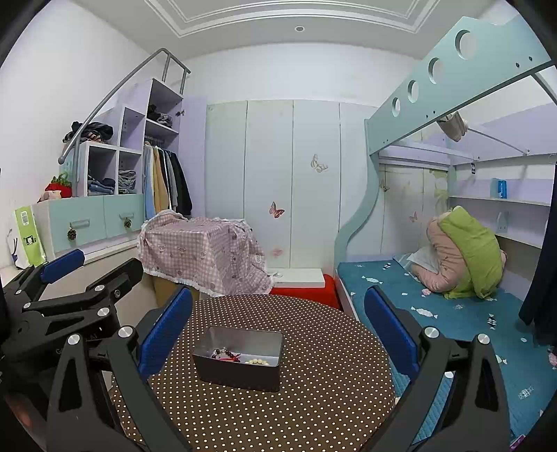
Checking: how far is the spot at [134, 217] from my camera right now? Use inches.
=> Approximately 44.8 in.
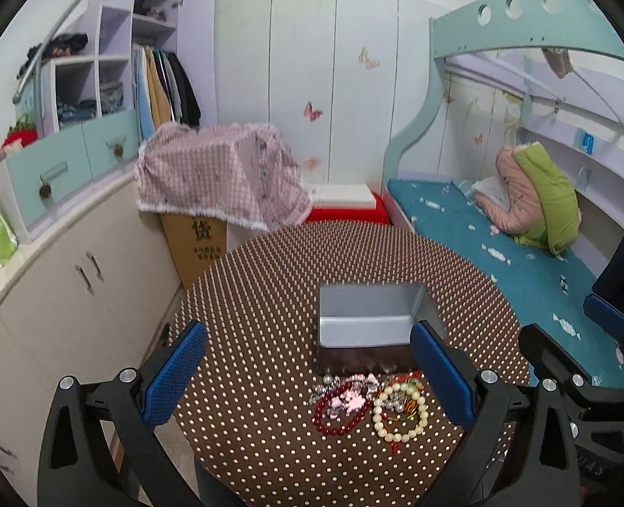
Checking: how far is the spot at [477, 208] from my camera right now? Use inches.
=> Approximately 52.5 in.
